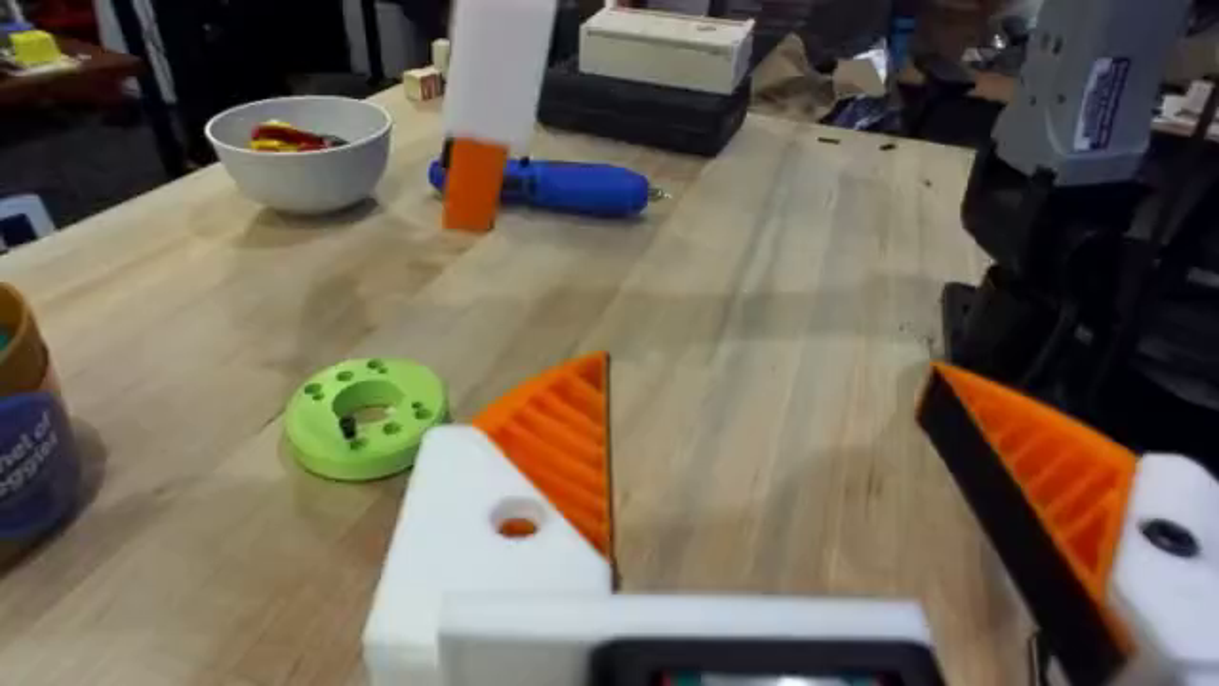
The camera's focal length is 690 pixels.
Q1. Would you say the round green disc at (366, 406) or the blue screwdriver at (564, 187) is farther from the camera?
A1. I'd go with the blue screwdriver.

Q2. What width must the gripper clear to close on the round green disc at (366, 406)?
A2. Just about 8.5 cm.

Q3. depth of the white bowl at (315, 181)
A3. Roughly 57.1 cm from the viewpoint.

